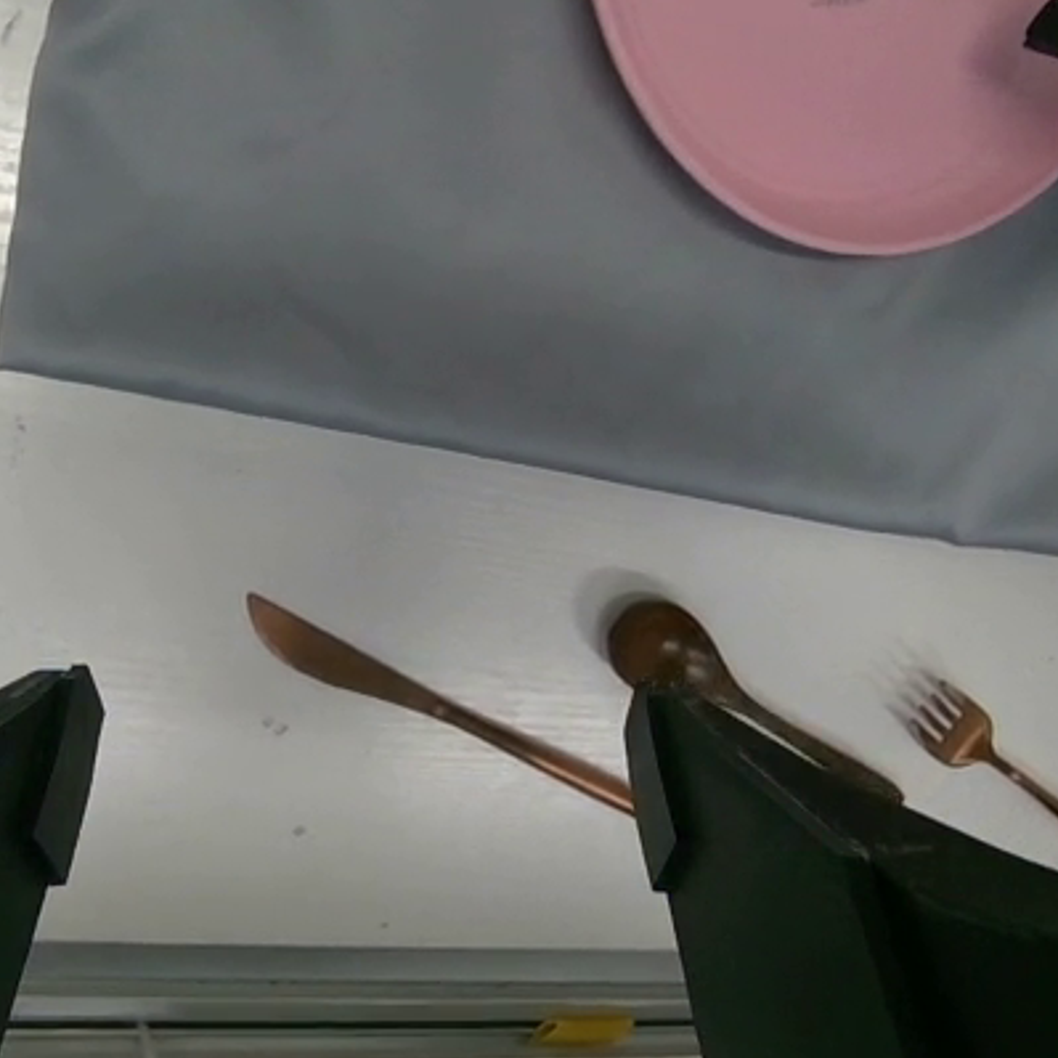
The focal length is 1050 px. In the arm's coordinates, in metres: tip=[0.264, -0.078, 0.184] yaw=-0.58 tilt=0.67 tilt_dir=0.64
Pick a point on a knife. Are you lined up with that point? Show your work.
Knife: at (422, 706)
Where the gripper would land if it went straight down: (227, 492)
Gap right in the image ≈ 0.062 m
Gap up in the image ≈ -0.075 m
Image right, in the arm's axes = (cos(yaw), sin(yaw)) = (cos(-0.58), sin(-0.58)) = (0.836, -0.548)
Image up, in the arm's axes = (-sin(yaw), cos(yaw)) = (0.548, 0.836)
Move = gap right * image right + gap up * image up = 0.062 * (0.836, -0.548) + (-0.075) * (0.548, 0.836) = (0.011, -0.097) m
Goal = tip + move = (0.264, -0.078) + (0.011, -0.097) = (0.275, -0.175) m
Length of the move = sqrt(0.011^2 + (-0.097)^2) = 0.098 m
Lined up (within 0.02 m)? 0.098 >= 0.02, so no
